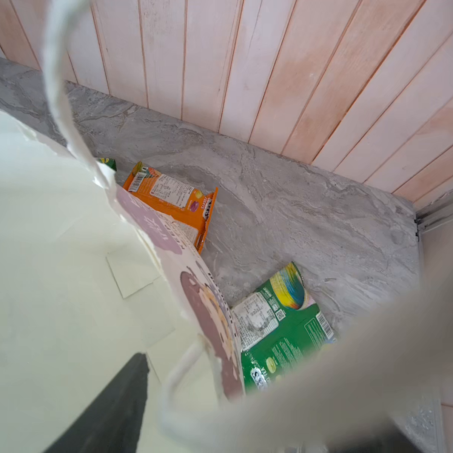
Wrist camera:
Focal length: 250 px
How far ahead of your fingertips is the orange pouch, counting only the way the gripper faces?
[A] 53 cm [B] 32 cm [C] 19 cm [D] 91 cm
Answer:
[B]
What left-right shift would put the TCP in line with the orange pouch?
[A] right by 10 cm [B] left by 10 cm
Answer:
[B]
